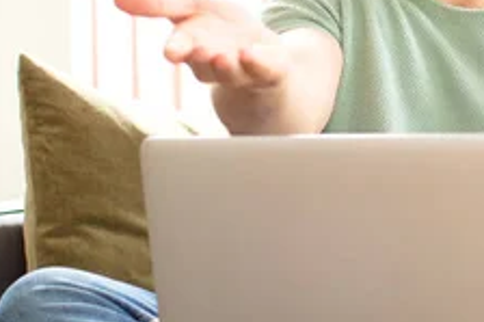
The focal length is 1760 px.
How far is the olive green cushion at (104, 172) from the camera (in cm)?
215.0
